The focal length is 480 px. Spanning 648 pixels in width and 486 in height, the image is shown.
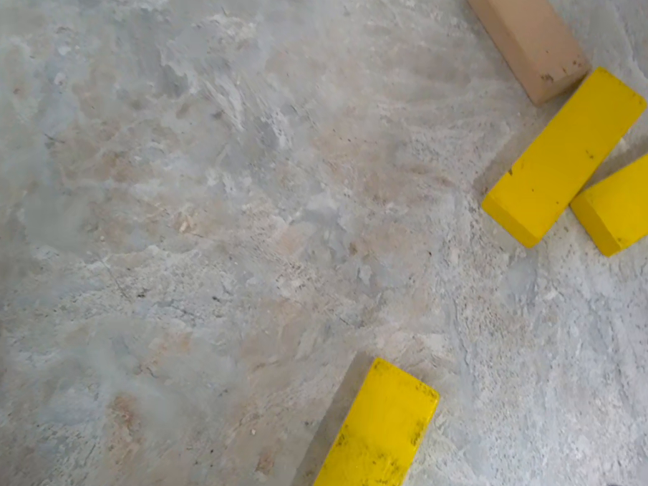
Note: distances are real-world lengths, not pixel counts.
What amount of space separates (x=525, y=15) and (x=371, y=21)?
78mm

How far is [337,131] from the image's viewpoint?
23.4cm

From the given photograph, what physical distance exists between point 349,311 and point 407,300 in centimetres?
2.6

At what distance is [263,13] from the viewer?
9.95 inches

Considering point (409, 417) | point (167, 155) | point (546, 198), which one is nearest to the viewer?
point (409, 417)

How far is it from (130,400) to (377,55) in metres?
0.188

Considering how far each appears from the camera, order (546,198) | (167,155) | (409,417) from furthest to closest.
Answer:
1. (167,155)
2. (546,198)
3. (409,417)

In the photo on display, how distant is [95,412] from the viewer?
20.5 cm

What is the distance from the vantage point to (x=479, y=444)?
0.195 m

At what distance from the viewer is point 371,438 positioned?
7.28 inches

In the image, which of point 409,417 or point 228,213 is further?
point 228,213

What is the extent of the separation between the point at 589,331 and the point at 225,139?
7.37 inches

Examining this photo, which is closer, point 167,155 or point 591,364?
point 591,364

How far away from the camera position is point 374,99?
0.237 m

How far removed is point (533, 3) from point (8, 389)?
29.0cm

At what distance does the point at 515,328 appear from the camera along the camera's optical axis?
20.6 cm

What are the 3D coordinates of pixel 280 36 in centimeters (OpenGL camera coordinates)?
(-2.2, 10.0, -24.8)

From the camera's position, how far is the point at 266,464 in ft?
0.648

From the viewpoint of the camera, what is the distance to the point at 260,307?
213 millimetres

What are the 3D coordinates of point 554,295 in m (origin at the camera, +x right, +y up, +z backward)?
(0.104, -0.023, -0.209)

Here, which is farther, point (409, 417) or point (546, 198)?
point (546, 198)

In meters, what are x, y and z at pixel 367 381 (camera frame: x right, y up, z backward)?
(0.018, -0.051, -0.190)

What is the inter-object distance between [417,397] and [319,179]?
0.333 ft
